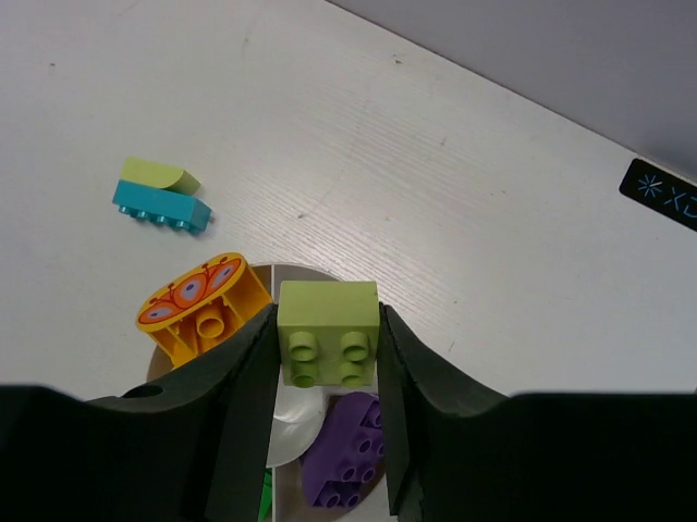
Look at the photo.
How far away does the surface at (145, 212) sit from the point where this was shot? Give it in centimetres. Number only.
32.3
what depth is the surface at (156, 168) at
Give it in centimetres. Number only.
32.4
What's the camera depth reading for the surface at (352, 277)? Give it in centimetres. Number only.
33.7
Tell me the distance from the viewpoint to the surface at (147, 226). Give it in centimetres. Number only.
35.0
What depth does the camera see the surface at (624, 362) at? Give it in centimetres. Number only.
31.9
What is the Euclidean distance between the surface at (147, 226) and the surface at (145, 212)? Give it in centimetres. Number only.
3.0
